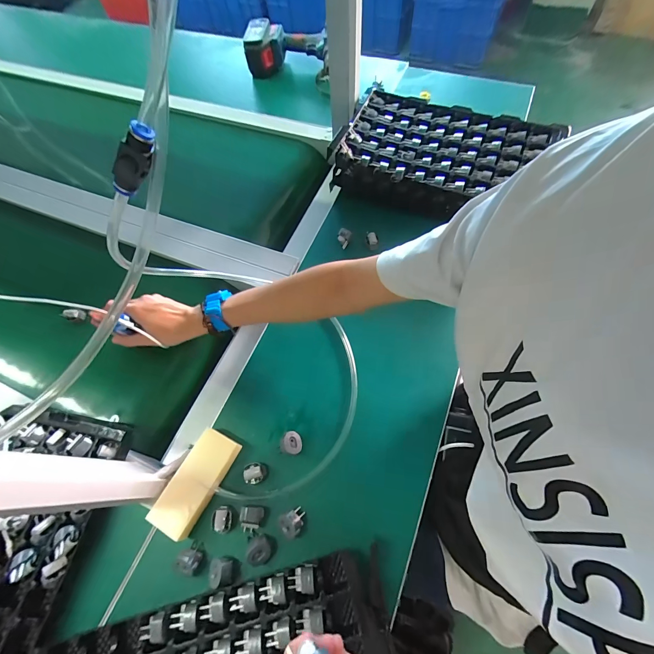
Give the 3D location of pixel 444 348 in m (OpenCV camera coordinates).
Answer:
(0.160, 0.030, 0.433)

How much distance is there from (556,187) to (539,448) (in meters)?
0.184

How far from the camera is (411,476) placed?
0.413m

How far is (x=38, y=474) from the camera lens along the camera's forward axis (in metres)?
0.258

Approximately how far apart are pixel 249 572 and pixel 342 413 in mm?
213

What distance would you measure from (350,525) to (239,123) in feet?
2.783

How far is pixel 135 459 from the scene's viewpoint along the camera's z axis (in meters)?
0.430

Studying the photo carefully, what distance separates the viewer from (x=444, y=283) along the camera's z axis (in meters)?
0.295

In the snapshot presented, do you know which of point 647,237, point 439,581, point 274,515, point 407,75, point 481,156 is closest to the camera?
point 647,237

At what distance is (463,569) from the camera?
0.427 m

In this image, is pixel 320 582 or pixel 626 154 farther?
pixel 320 582

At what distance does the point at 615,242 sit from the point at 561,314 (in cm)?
5.1

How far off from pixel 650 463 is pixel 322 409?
1.091 ft

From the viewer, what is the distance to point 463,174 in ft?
1.688

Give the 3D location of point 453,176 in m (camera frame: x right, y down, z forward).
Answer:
(0.204, -0.243, 0.515)

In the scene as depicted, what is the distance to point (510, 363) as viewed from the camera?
0.269 m

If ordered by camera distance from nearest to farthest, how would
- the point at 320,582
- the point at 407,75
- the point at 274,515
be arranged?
the point at 320,582
the point at 274,515
the point at 407,75

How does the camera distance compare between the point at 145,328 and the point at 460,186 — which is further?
the point at 460,186

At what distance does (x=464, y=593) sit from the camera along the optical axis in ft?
1.391

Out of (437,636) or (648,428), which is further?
(437,636)

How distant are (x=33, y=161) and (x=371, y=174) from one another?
4.983 ft

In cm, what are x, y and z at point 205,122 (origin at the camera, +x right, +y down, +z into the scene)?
(-29.8, -50.2, 78.3)

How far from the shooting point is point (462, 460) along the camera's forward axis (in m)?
0.415
